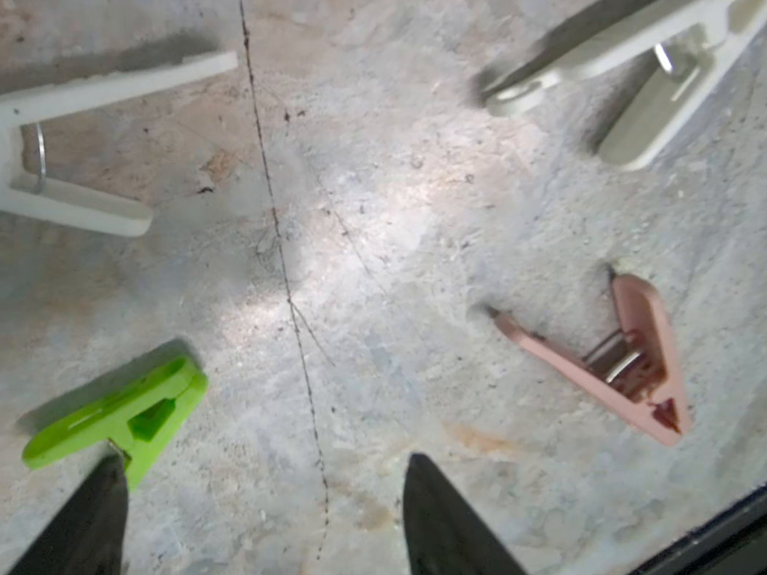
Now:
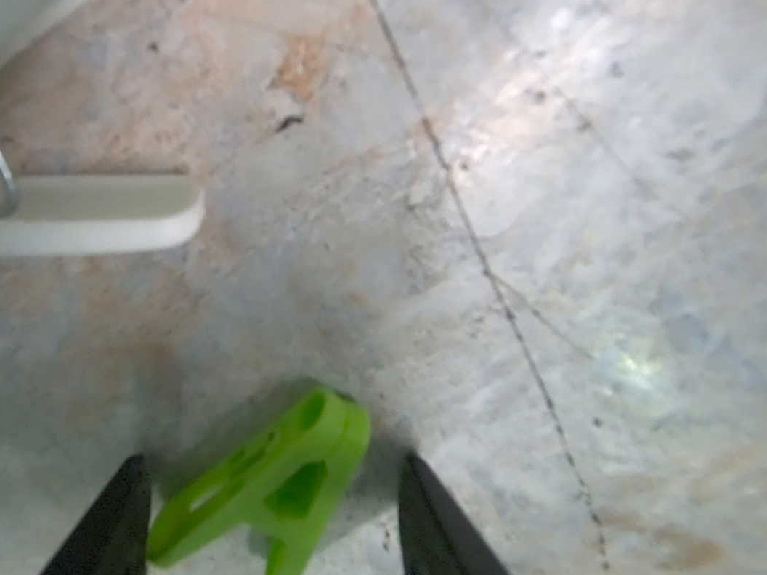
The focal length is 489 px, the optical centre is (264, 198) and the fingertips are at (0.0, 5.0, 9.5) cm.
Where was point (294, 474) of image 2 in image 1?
[153, 405]
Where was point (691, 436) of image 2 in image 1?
[379, 427]
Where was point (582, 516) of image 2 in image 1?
[317, 479]
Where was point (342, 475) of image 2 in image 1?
[183, 410]
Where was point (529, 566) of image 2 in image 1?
[282, 518]
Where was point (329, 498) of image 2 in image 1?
[170, 431]
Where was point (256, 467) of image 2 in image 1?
[126, 399]
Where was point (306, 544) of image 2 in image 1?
[145, 462]
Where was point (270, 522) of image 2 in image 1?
[127, 440]
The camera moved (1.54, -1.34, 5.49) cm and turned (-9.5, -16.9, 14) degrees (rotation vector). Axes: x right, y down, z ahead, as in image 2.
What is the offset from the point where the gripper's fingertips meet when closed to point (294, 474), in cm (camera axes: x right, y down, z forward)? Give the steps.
Same point in image 1: (153, 405)
Lens distortion: small
Corrected for the turn = (153, 405) rotated by (9.5, 16.9, -14) degrees = (340, 316)
Disparity in y = 316 − 474 = -158 px
Pixels from centre = 316 − 198 = 118 px
Depth = (focal length × move down − pixels from centre × move ahead) ÷ disparity = (489 × (-1.34) − 118 × 5.49) ÷ (-158) = (-655.26 − 647.82) ÷ (-158) = -1303.08 ÷ (-158) = 8.2 cm
Right of the camera ≈ 0.5 cm
Down from the camera ≈ 4.3 cm
From the fingertips = (right, down, depth) − fingertips = (0.5, 4.3, 8.2) − (0.0, 5.0, 9.5) = (0.5, -0.7, -1.3) cm
Between the fingers? maybe
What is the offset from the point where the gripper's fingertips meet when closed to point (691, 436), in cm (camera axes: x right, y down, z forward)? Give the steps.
Same point in image 1: (379, 427)
Lens distortion: small
Corrected for the turn = (379, 427) rotated by (9.5, 16.9, -14) degrees = (583, 304)
Disparity in y = 304 − 436 = -132 px
Pixels from centre = 304 − 198 = 106 px
Depth = (focal length × move down − pixels from centre × move ahead) ÷ disparity = (489 × (-1.34) − 106 × 5.49) ÷ (-132) = (-655.26 − 581.94) ÷ (-132) = -1237.2 ÷ (-132) = 9.4 cm
Right of the camera ≈ 8.2 cm
Down from the camera ≈ 4.3 cm
From the fingertips = (right, down, depth) − fingertips = (8.2, 4.3, 9.4) − (0.0, 5.0, 9.5) = (8.2, -0.7, -0.1) cm
Between the fingers? no
